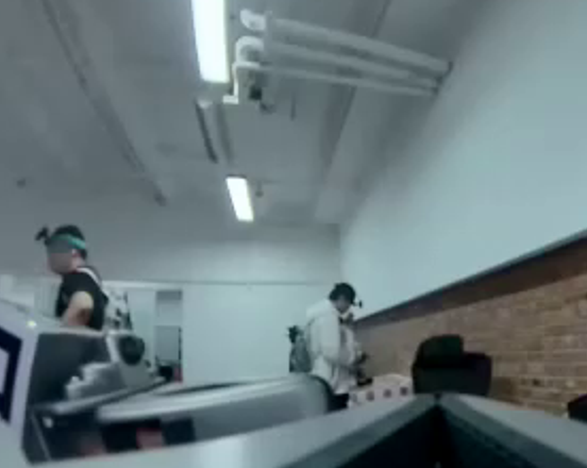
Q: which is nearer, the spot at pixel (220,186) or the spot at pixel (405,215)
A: spot at pixel (405,215)
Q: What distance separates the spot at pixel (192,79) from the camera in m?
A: 2.95
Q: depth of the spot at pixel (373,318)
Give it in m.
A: 3.70
